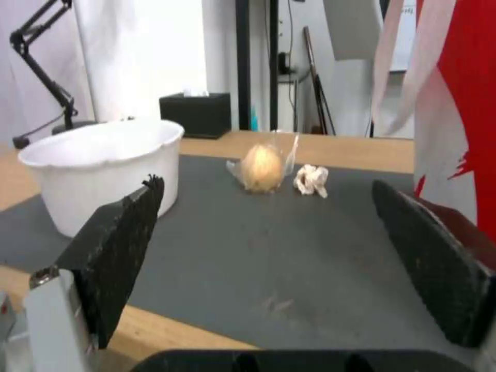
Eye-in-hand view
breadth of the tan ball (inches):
3.0
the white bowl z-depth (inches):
12.0
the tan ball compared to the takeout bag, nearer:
takeout bag
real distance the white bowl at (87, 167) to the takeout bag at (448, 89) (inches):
14.8
